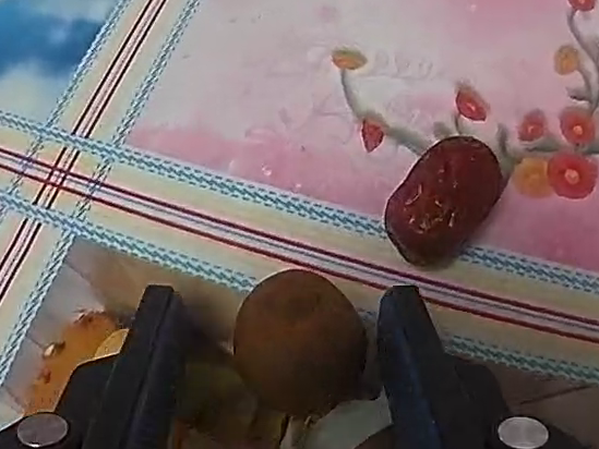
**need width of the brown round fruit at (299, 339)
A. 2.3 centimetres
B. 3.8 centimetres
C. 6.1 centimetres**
A

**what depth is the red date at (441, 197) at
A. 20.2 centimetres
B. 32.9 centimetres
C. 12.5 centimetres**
C

